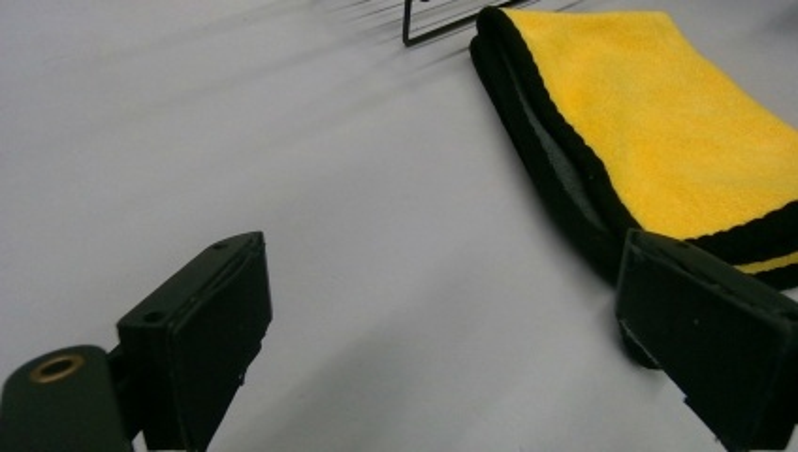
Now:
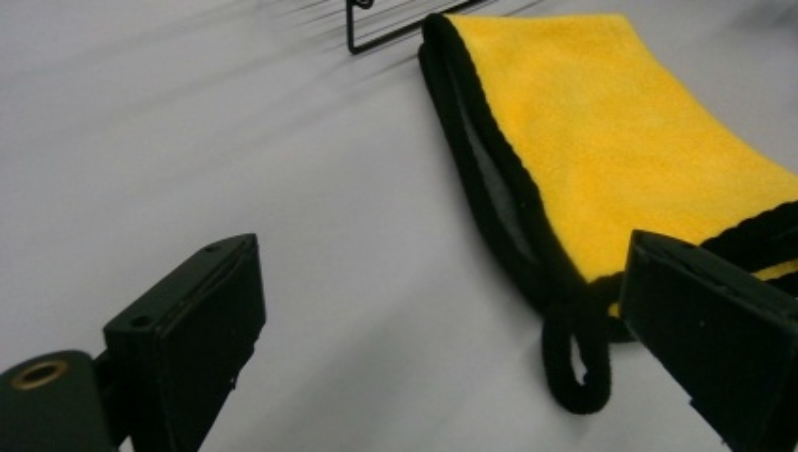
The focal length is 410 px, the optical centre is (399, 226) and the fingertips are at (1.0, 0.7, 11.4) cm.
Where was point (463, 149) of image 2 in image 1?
[526, 130]
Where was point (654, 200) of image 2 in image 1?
[712, 178]
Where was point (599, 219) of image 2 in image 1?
[661, 193]
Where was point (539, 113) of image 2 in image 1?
[595, 98]
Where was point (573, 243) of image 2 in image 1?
[639, 213]
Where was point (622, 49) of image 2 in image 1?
[666, 44]
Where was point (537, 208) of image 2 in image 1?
[604, 180]
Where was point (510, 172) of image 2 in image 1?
[574, 149]
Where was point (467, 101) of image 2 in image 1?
[524, 86]
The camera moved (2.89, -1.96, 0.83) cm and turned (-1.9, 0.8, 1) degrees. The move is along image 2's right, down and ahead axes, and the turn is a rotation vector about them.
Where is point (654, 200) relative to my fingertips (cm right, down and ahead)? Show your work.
In image 1: (712, 178)
Lens distortion: small
Corrected for the turn = (712, 178) rotated by (1.9, -0.8, -1) degrees = (703, 159)
Shift in x = 703 − 654 = 49 px
Pixels from centre = 703 − 399 = 304 px
Depth = (focal length × move right − pixels from centre × move ahead) ÷ shift = (410 × 2.89 − 304 × 0.83) ÷ 49 = (1184.9 − 252.32) ÷ 49 = 932.58 ÷ 49 = 19.0 cm
Right of the camera = (x − centre x) × depth ÷ focal length = (654 − 399) × 19.0 ÷ 410 = 11.8 cm
Down from the camera = (y − centre y) × depth ÷ focal length = (200 − 226) × 19.0 ÷ 410 = -1.2 cm
From the fingertips = (right, down, depth) − fingertips = (11.8, -1.2, 19.0) − (1.0, 0.7, 11.4) = (10.8, -1.9, 7.6) cm
Is that point where the fingertips would close? no
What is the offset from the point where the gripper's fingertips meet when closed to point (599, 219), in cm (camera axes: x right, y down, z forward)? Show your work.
In image 1: (661, 193)
Lens distortion: small
Corrected for the turn = (661, 193) rotated by (1.9, -0.8, -1) degrees = (653, 175)
Shift in x = 653 − 599 = 54 px
Pixels from centre = 653 − 399 = 254 px
Depth = (focal length × move right − pixels from centre × move ahead) ÷ shift = (410 × 2.89 − 254 × 0.83) ÷ 54 = (1184.9 − 210.82) ÷ 54 = 974.08 ÷ 54 = 18.0 cm
Right of the camera = (x − centre x) × depth ÷ focal length = (599 − 399) × 18.0 ÷ 410 = 8.8 cm
Down from the camera = (y − centre y) × depth ÷ focal length = (219 − 226) × 18.0 ÷ 410 = -0.3 cm
From the fingertips = (right, down, depth) − fingertips = (8.8, -0.3, 18.0) − (1.0, 0.7, 11.4) = (7.8, -1.0, 6.6) cm
Is that point where the fingertips would close? no
